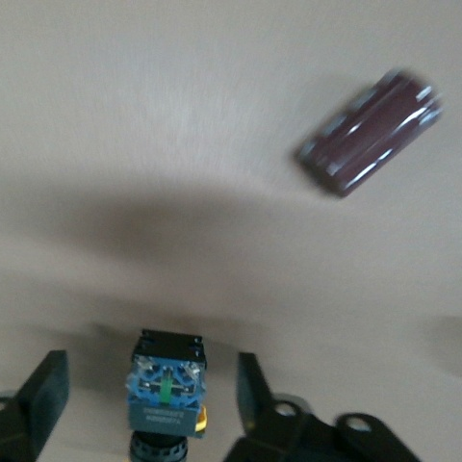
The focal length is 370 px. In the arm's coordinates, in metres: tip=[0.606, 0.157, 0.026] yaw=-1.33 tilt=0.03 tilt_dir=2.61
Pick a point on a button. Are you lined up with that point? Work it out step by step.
Button: at (166, 385)
Where the gripper would land: (155, 363)
Offset right in the image ≈ 0.005 m
Offset up in the image ≈ -0.010 m
Image right, in the arm's axes = (cos(yaw), sin(yaw)) = (cos(-1.33), sin(-1.33)) = (0.238, -0.971)
Image up, in the arm's axes = (-sin(yaw), cos(yaw)) = (0.971, 0.238)
Move = offset right × image right + offset up × image up = 0.005 × (0.238, -0.971) + (-0.010) × (0.971, 0.238) = (-0.009, -0.007) m
Target = tip + move = (0.606, 0.157) + (-0.009, -0.007) = (0.597, 0.150) m
Distance to move = √((-0.009)² + (-0.007)²) = 0.011 m
Lined up (within 0.02 m)? 0.011 < 0.02, so yes
